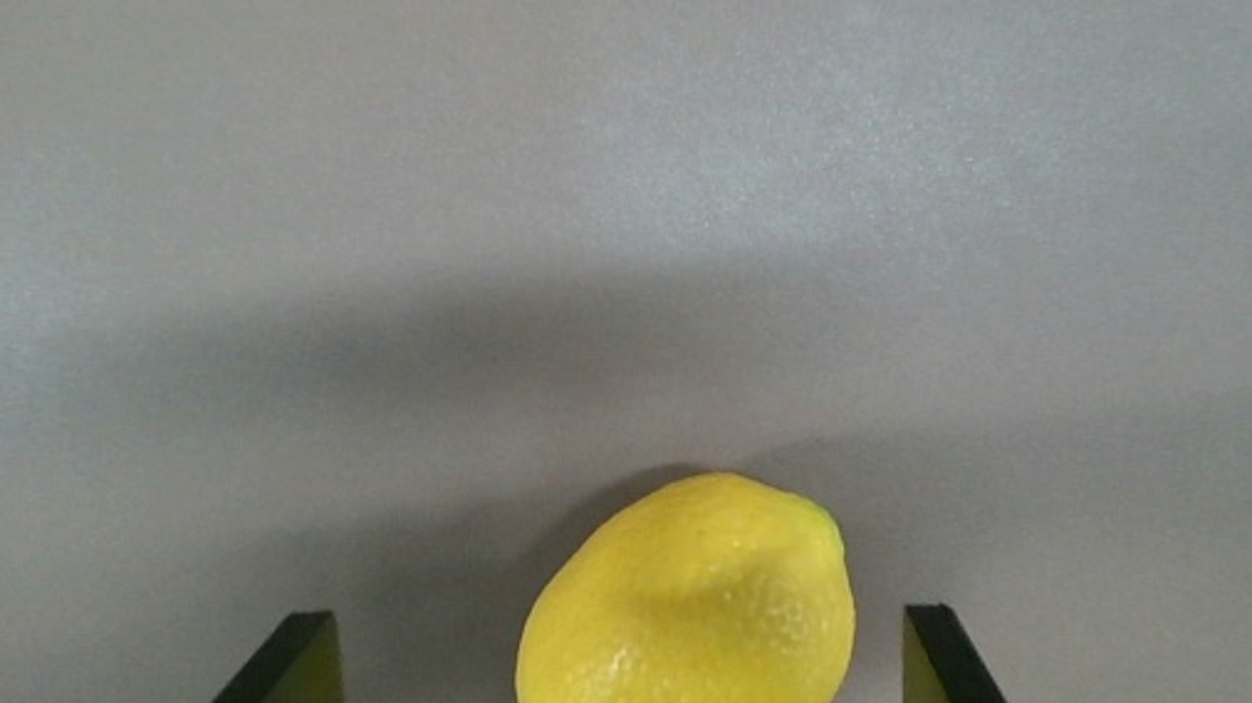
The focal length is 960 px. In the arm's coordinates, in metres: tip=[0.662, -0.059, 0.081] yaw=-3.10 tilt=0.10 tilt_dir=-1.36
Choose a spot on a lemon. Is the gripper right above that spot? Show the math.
Lemon: at (684, 659)
Spot straight below the gripper: (641, 533)
Gap right in the image ≈ 0.010 m
Gap up in the image ≈ -0.021 m
Image right, in the arm's axes = (cos(yaw), sin(yaw)) = (cos(-3.10), sin(-3.10)) = (-0.999, -0.042)
Image up, in the arm's axes = (-sin(yaw), cos(yaw)) = (0.042, -0.999)
Move = gap right · image right + gap up · image up = 0.010 · (-0.999, -0.042) + (-0.021) · (0.042, -0.999) = (-0.011, 0.021) m
Target = tip + move = (0.662, -0.059) + (-0.011, 0.021) = (0.651, -0.038) m
Length of the move = √((-0.011)² + 0.021²) = 0.024 m
Lined up (within 0.02 m)? 0.024 ≥ 0.02, so no
